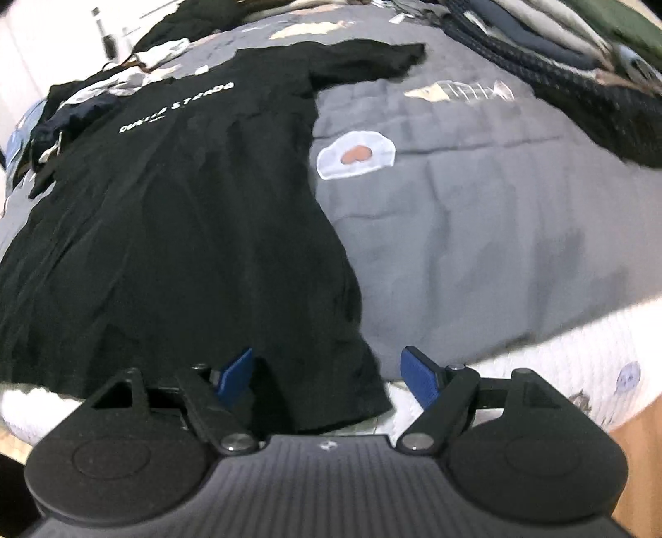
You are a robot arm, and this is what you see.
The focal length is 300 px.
**Which is nearer in depth, the grey bedspread located at (x=497, y=215) or the surface at (x=127, y=50)?**
The grey bedspread located at (x=497, y=215)

**So how far away from us is the surface at (x=394, y=364) in this picture, in centimeters?**
14.7 cm

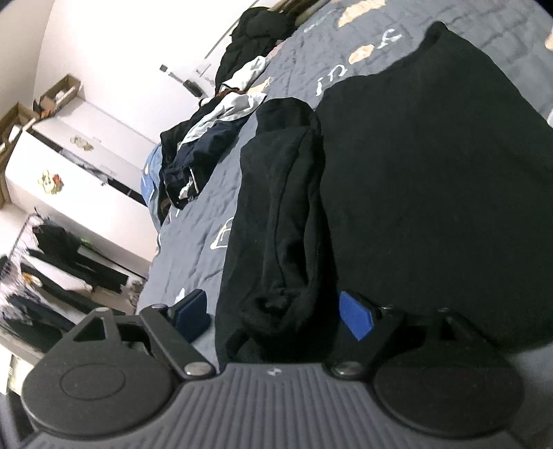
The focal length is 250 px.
**Which is nearer in depth, the surface at (x=395, y=56) or the white cabinet located at (x=69, y=173)?**
The surface at (x=395, y=56)

**So how far away from us is the surface at (x=243, y=103) in this picture, in centimeters?**
65.6 cm

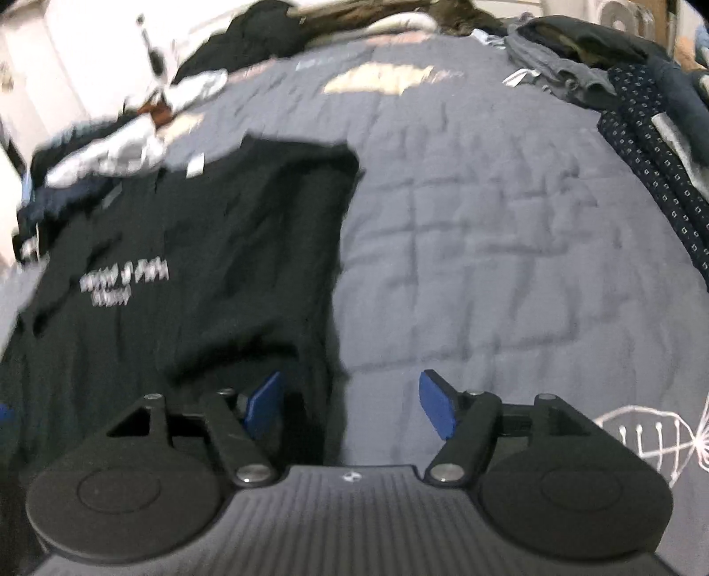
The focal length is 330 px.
**Which is nearer in depth, the surface at (x=433, y=74) or the grey-blue bed located at (x=487, y=247)?**
The grey-blue bed located at (x=487, y=247)

**So how far away from us is the surface at (x=546, y=211) in this picture, in centimeters?**
20.9 cm

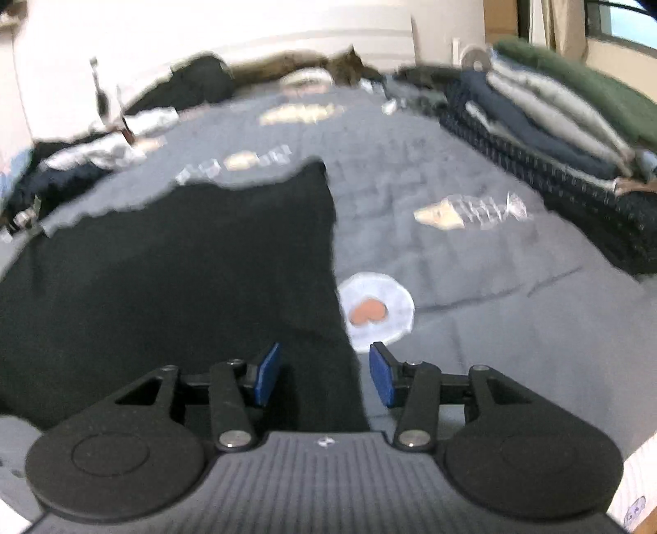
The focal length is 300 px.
**Which is nearer in depth, the surface at (x=216, y=258) or the surface at (x=300, y=70)?**
The surface at (x=216, y=258)

**So how far away from us is the grey quilted bedspread located at (x=472, y=255) in this picture, in centimeters?**
23.9 cm

